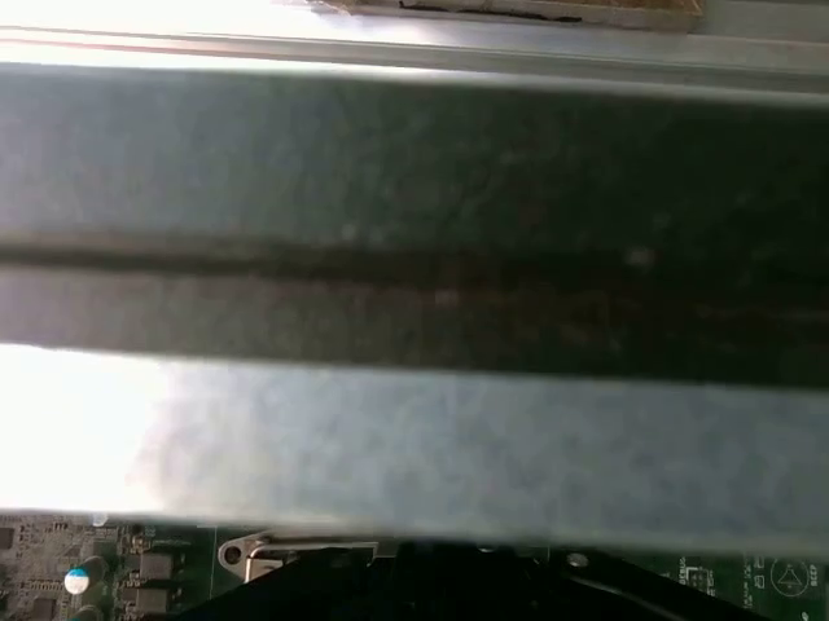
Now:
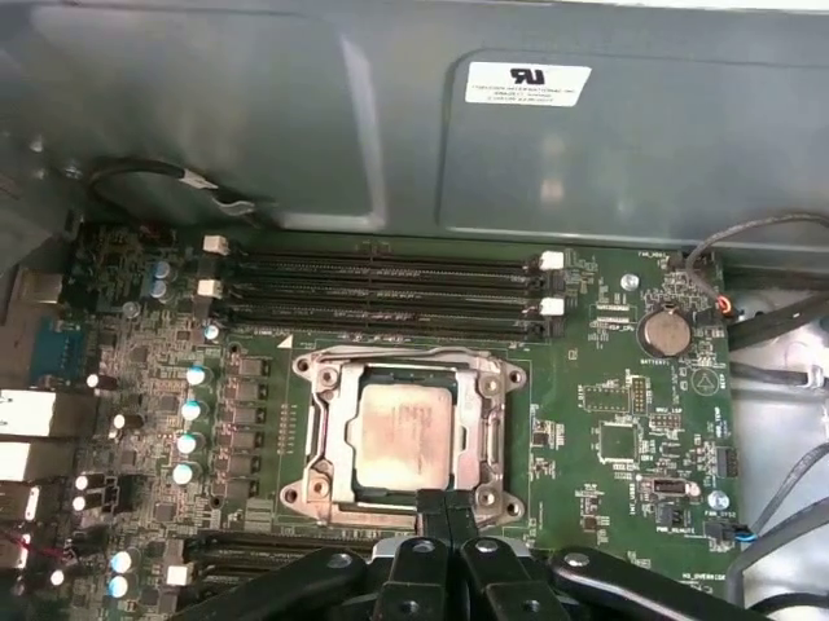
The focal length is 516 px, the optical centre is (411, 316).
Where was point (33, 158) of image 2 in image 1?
out of view
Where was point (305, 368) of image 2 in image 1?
[235, 560]
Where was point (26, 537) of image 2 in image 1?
out of view
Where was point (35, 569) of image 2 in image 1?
out of view
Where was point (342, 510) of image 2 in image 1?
out of view
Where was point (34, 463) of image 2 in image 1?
out of view
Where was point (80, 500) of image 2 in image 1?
out of view
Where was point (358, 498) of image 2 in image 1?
out of view
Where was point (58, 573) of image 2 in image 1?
out of view
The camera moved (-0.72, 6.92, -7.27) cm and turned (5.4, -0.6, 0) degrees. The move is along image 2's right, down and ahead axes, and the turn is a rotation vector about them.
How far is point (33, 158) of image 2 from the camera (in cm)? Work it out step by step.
Same point in image 1: out of view, so can't triangulate
Depth: about 17.5 cm
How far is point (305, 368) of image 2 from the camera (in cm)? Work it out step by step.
Same point in image 1: (235, 560)
Lens distortion: small
Without the rotation = (235, 560) rotated by (-5.4, 0.6, 0) degrees = (232, 621)
Disparity in y = 621 - 368 = 253 px
Pixels from centre = 621 - 316 = 305 px
Depth = (focal length * move down - pixels from centre * move ahead) / disparity = (516 * 6.92 - 305 * (-7.27)) / 253 = (3570.72 - (-2217.35)) / 253 = 5788.07 / 253 = 22.9 cm
